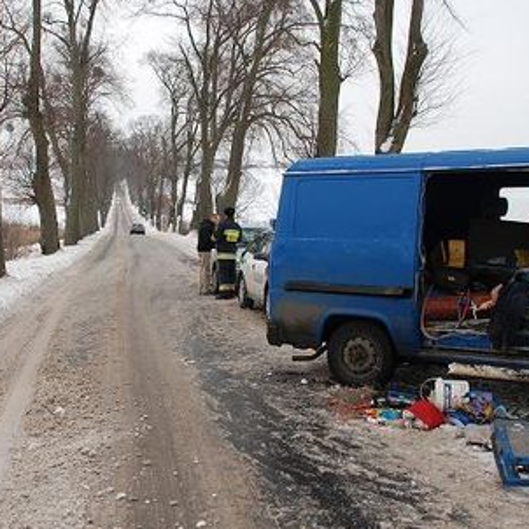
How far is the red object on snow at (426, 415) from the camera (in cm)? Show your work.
Edges: (413, 402), (439, 427)
Actual size ≈ 31.4 cm
Size in the image = √((439 − 413)² + (427 − 402)²) = 36 px
Focal length ≈ 680 px
Distance from the camera = focal length × actual size ÷ size in the image = 680 × 31.4 ÷ 36 = 593.1 cm
